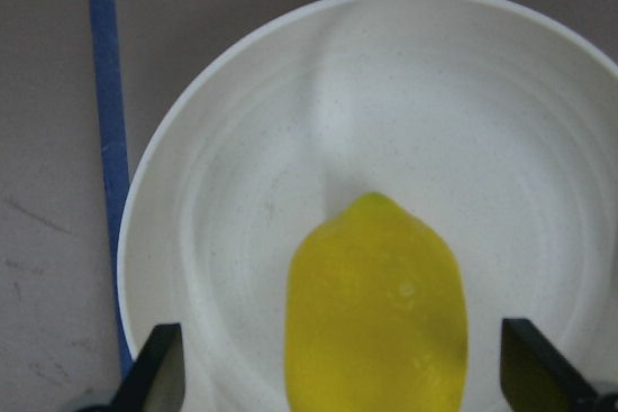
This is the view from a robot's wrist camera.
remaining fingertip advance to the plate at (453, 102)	4 cm
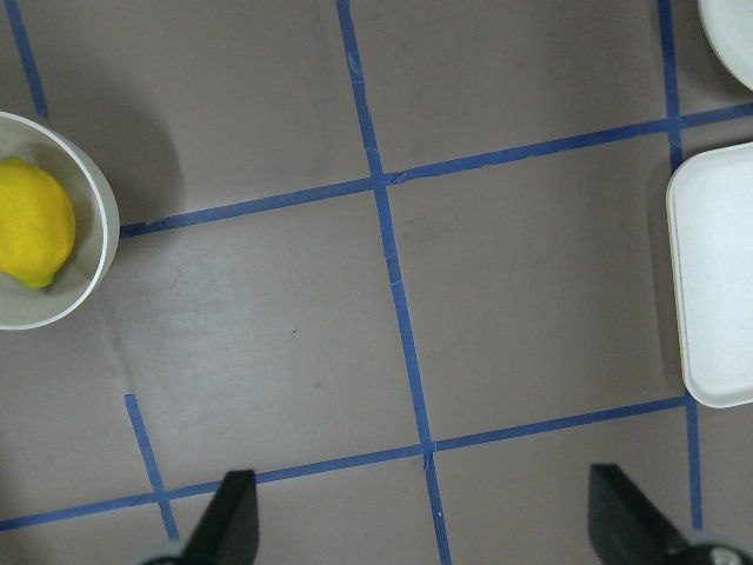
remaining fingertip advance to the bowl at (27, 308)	25 cm
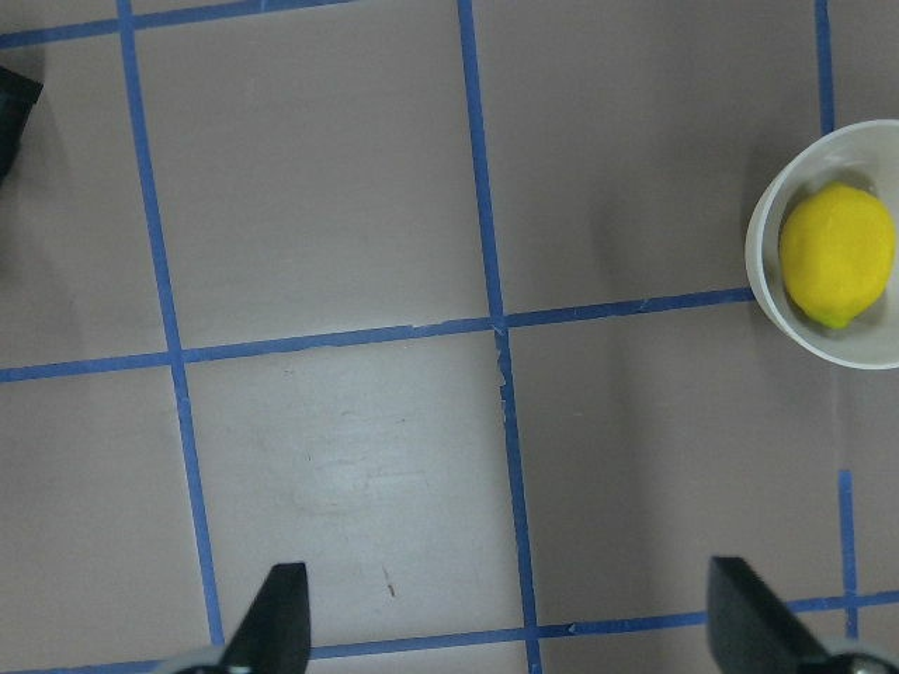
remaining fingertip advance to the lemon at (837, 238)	26 cm
